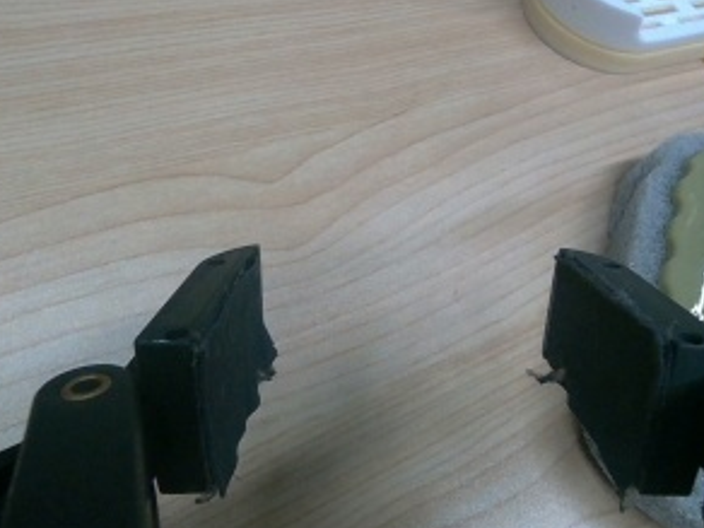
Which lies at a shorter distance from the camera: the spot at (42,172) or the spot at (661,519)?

The spot at (661,519).

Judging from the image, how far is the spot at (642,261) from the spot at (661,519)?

Around 67 millimeters.

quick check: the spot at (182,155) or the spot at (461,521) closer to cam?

The spot at (461,521).

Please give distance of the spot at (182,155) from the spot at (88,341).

Around 65 millimeters.

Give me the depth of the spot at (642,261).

Around 147 millimeters.

